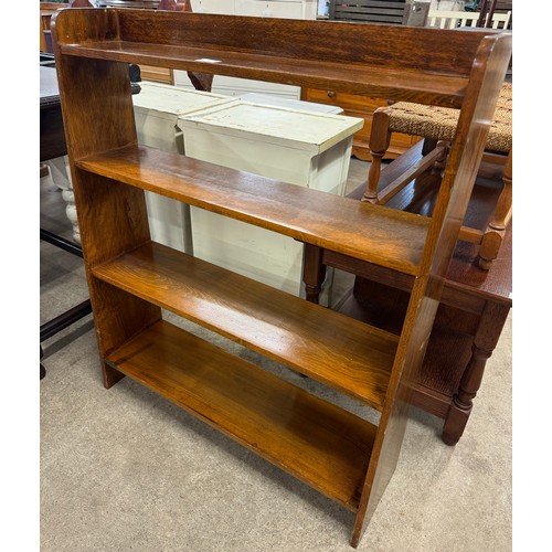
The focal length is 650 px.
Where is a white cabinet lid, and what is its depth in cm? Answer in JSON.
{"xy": [274, 124], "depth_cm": 188.3}
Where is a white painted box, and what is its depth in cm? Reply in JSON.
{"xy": [274, 159], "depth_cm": 181.2}
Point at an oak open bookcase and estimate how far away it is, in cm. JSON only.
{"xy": [273, 207], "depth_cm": 133.8}
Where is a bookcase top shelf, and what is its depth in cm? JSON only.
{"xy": [286, 52], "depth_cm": 124.5}
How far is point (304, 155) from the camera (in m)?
1.75
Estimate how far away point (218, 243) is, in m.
2.04
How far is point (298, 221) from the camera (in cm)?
128.8
